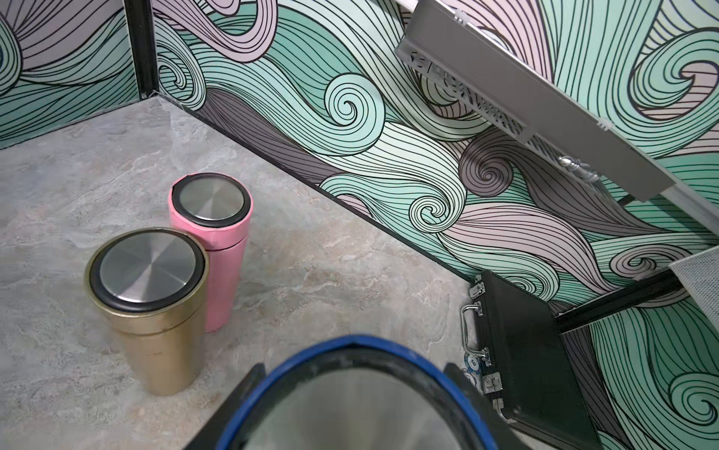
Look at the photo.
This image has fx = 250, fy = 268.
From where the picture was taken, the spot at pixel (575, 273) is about 626 millimetres away.
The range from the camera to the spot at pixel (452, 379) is 82 millimetres.
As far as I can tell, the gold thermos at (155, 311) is 153 millimetres from the camera.
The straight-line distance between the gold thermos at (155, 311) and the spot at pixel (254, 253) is 306 millimetres.
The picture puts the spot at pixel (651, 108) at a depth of 397 millimetres.
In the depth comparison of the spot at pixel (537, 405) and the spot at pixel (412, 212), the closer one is the spot at pixel (537, 405).
